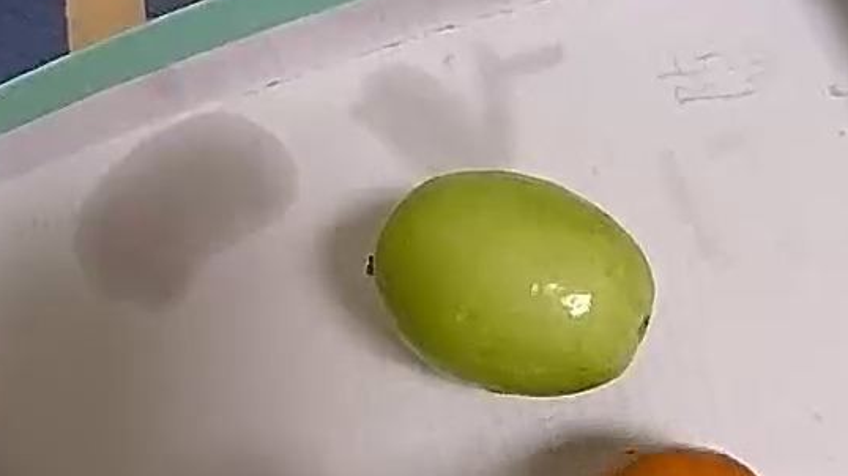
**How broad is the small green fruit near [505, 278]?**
Around 1.9 in.

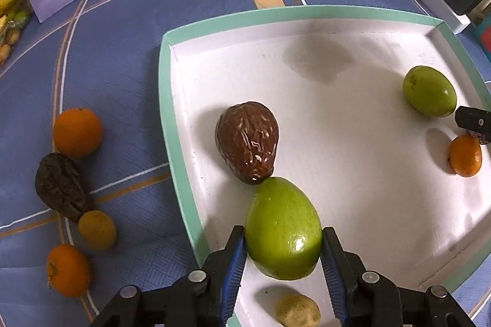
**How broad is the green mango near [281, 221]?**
Around 1.3 in.

